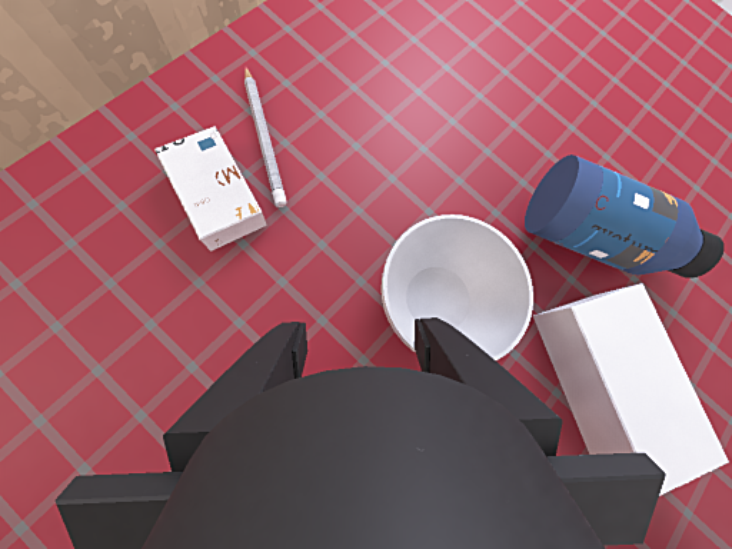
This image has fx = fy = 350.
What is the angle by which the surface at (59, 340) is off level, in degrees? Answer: 0
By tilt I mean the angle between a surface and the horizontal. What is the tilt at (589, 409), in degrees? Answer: 90
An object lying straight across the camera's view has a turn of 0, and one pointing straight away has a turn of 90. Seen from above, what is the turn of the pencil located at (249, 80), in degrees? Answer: 74
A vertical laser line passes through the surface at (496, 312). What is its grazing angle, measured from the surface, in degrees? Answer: 35
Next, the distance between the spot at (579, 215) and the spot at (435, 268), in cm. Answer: 8.5
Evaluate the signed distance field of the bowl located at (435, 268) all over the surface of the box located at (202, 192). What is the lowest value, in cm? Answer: 7.5
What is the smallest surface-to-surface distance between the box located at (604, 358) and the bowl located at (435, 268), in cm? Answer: 2.3
